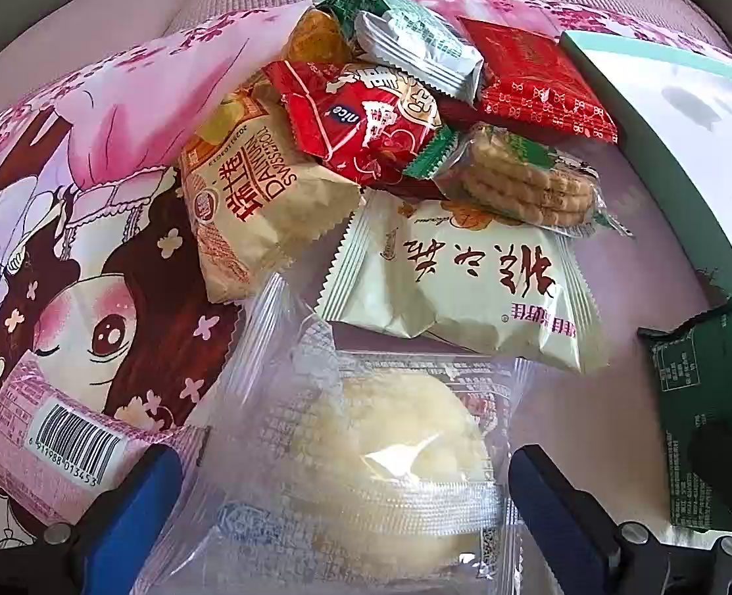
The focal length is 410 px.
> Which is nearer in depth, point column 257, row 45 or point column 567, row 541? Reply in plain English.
It looks like point column 567, row 541 is nearer.
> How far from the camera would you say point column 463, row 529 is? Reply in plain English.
3.3 inches.
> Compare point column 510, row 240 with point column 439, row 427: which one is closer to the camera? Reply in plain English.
Point column 439, row 427 is closer.
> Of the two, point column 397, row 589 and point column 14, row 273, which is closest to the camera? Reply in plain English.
Point column 397, row 589, by the look of it.
